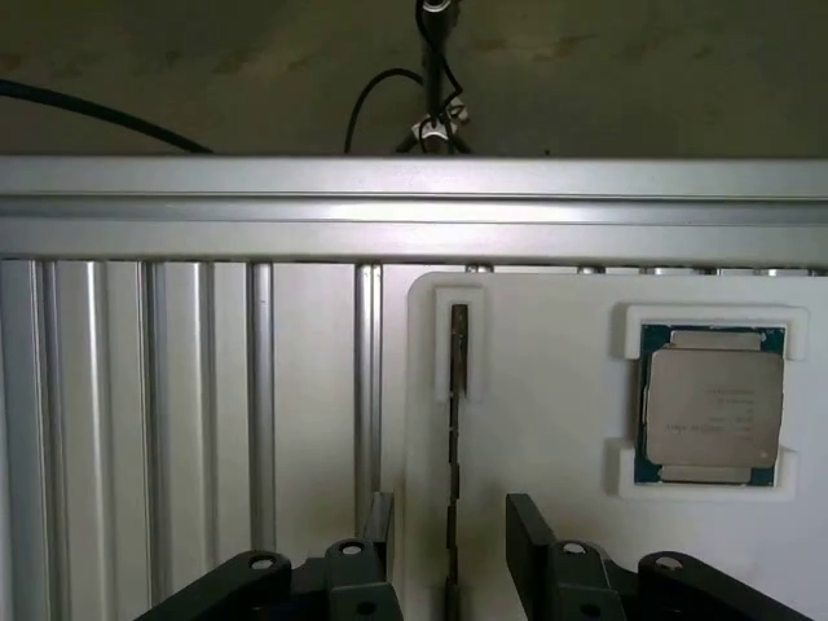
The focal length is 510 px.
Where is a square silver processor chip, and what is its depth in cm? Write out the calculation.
Position in the image: (714, 400)
Edges: (646, 411), (781, 417)
Span in the image = √((781 − 646)² + (417 − 411)²) = 135 px
True span ≈ 4.2 cm
Distance = focal length × true span ÷ span in the image = 510 × 4.2 ÷ 135 = 15.9 cm
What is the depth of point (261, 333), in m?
0.186
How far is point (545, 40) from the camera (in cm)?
101.4
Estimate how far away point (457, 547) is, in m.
0.180
